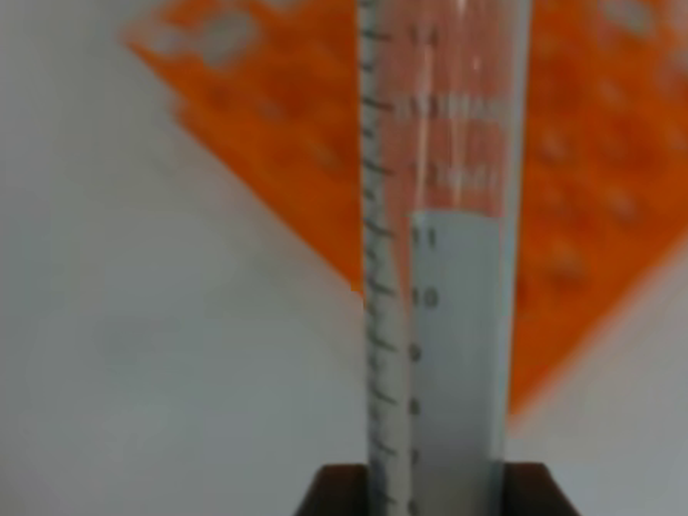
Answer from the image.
### Along the viewing direction, how far away is the rack at x=631, y=184? In m, please. A rough figure will do. Leave out the unit.
0.35

### Please give distance of the spot at pixel x=445, y=504 from the rack at x=631, y=184. In m, please. A rough figure will do. Leave out the unit.
0.28

### How far is the spot at pixel x=471, y=496 from me, looking through this camera? In m, please. A rough figure will do. Leave out the unit.
0.10

